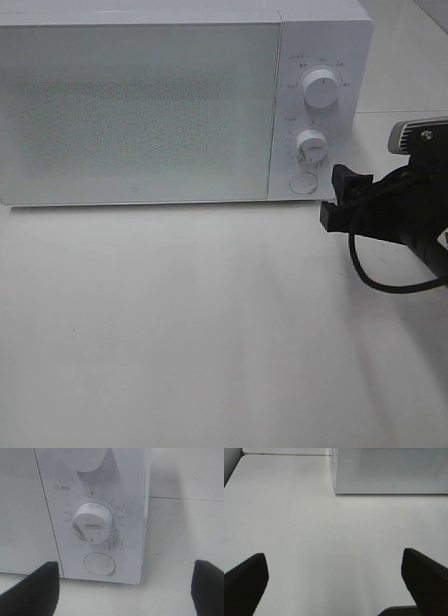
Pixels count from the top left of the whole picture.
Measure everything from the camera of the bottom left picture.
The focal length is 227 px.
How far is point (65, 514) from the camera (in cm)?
22.4
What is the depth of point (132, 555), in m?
0.244
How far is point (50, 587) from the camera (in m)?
0.106
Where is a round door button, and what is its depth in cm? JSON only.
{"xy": [100, 564], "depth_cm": 25.7}
